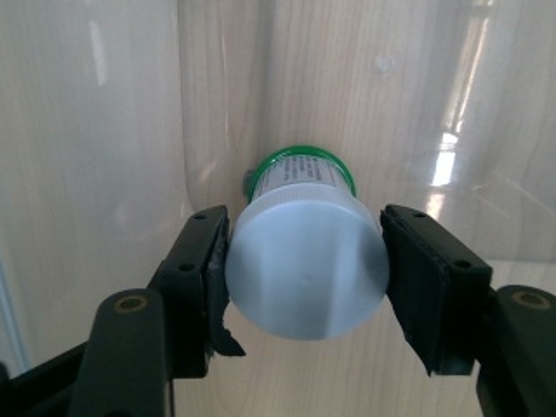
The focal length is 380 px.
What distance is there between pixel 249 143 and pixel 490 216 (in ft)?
0.316

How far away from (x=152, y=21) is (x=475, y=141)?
0.119m

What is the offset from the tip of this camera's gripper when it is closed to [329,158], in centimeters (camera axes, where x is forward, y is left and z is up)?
(2.4, -1.1, 2.4)

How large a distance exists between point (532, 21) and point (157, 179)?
0.453ft

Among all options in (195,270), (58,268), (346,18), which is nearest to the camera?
(195,270)

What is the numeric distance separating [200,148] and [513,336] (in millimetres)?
111

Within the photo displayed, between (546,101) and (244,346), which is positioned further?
(244,346)

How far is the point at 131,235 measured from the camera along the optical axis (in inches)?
6.03

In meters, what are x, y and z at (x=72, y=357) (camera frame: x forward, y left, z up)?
(0.064, 0.035, -0.025)

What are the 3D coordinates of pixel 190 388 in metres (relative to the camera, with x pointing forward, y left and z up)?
(0.184, 0.043, -0.088)

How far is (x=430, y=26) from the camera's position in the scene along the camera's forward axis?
4.78 inches

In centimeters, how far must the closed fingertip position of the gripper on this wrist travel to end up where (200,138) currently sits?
5.4

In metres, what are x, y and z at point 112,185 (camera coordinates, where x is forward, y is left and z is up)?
(0.145, 0.064, 0.009)

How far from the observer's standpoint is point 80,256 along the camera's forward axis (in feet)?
0.517

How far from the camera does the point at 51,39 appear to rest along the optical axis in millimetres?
126

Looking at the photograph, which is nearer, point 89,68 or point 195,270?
point 195,270

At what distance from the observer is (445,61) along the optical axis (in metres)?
0.125

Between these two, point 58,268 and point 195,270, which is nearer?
point 195,270

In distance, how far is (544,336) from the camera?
5.8 centimetres

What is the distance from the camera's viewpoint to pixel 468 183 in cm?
14.1

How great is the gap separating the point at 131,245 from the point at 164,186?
0.031m

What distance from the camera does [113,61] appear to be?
12.8cm

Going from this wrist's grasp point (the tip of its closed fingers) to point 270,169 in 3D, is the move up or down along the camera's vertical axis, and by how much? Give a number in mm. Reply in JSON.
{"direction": "up", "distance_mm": 20}

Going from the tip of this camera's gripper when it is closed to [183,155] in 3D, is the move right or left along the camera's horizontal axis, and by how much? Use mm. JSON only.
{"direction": "left", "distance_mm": 43}

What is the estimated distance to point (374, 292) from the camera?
0.282 ft

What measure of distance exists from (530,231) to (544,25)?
0.243 feet

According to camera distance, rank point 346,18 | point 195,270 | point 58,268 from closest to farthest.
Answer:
point 195,270
point 346,18
point 58,268
